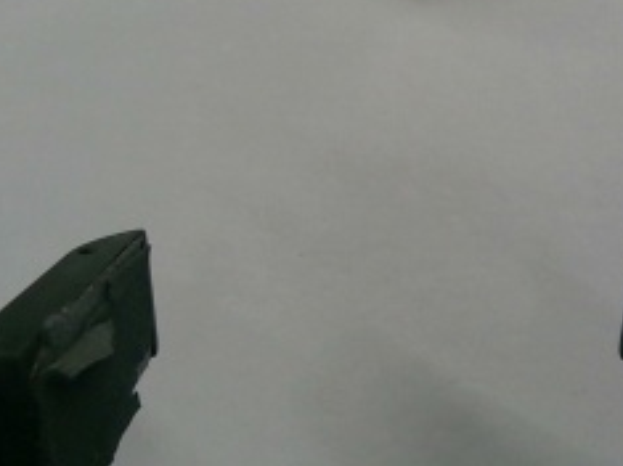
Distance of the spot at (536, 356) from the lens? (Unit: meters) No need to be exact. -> around 0.14 meters
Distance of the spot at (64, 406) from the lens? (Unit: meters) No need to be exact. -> around 0.07 meters
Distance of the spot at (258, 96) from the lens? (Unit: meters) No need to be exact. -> around 0.19 meters
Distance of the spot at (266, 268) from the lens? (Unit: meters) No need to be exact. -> around 0.16 meters
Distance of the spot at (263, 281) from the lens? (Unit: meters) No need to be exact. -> around 0.16 meters
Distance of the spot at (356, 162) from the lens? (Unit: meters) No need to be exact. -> around 0.18 meters
